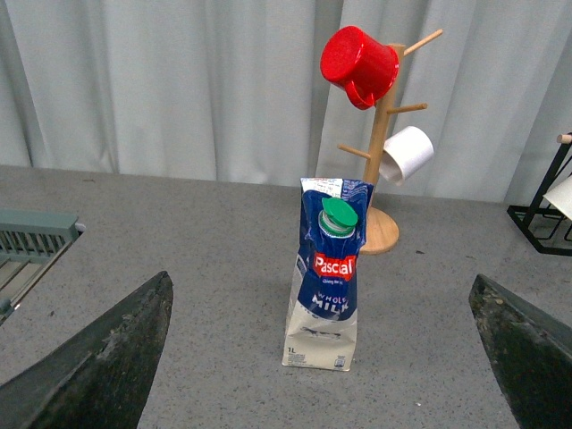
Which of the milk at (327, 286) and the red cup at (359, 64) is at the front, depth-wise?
the milk
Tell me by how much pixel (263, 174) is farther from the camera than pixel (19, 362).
344 millimetres
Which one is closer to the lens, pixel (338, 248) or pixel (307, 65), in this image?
pixel (338, 248)
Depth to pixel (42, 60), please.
610 millimetres
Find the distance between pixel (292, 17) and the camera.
557 millimetres
